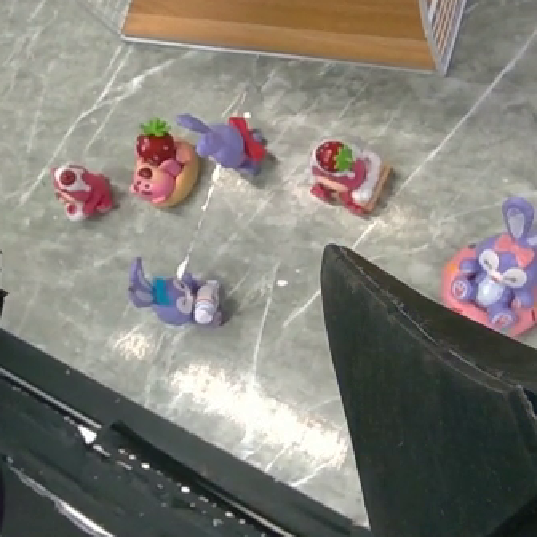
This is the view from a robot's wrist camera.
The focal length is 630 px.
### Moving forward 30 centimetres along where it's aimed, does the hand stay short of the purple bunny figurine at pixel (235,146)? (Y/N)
N

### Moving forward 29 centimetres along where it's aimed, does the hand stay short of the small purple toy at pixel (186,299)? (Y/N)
N

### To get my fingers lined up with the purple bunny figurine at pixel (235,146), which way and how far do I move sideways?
4.4 centimetres right

